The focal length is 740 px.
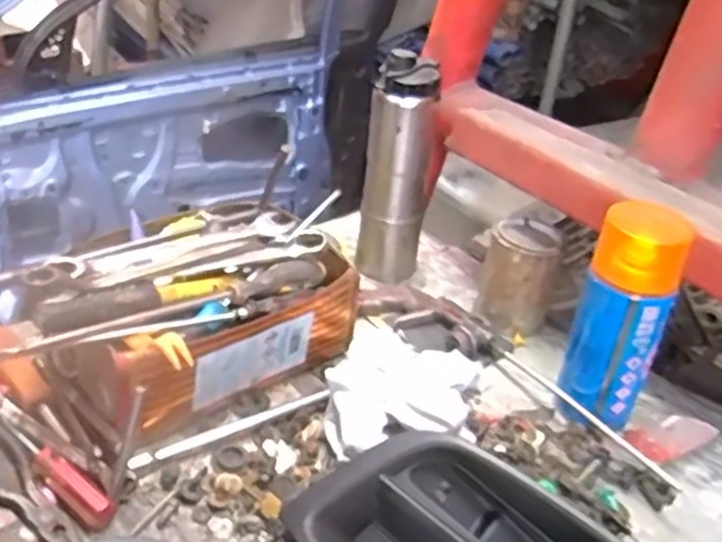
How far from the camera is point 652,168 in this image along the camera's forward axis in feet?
2.413

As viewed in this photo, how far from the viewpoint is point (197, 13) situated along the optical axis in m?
2.195

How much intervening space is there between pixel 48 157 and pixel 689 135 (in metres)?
1.213

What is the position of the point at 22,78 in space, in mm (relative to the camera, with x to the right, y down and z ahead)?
(-767, -433, 1548)

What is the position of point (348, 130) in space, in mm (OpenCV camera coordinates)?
(-37, -378, 1953)

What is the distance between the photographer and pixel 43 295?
54.9 centimetres

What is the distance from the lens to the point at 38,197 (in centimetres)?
146.5

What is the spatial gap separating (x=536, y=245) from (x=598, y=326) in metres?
0.124

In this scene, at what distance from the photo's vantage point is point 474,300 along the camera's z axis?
0.833 meters

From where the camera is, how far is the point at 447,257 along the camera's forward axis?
0.899 m

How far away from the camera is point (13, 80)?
156.0 centimetres

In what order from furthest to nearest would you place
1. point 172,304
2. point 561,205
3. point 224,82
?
point 224,82 → point 561,205 → point 172,304

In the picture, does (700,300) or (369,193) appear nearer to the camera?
(369,193)

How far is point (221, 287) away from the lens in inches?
25.54

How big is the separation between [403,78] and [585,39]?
215.9 cm

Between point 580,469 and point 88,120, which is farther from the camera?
point 88,120

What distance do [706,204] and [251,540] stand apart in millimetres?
483

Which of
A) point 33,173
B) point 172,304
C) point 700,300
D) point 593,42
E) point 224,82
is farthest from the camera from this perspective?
point 593,42

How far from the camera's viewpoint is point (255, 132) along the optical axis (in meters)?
1.684

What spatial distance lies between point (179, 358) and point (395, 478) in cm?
18.0

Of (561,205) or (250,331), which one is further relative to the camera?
(561,205)

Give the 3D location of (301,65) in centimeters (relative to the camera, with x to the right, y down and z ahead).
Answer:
(-14.2, -49.1, 171.5)

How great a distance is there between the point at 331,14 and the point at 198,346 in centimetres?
136.3
